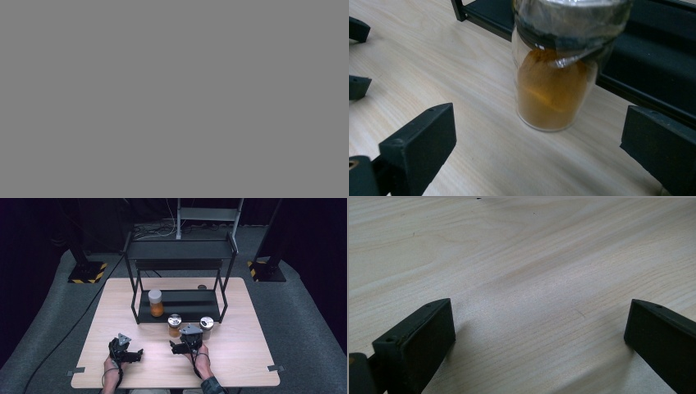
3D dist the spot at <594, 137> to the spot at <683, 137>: 82 millimeters
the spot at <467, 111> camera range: 155 millimeters
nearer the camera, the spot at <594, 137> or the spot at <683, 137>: the spot at <683, 137>
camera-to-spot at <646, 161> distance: 81 millimeters
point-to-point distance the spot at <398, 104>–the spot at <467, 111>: 64 millimeters
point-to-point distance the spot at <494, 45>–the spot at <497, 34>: 19 millimeters
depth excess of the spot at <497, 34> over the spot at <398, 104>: 56 millimeters
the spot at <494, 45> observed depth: 204 millimeters
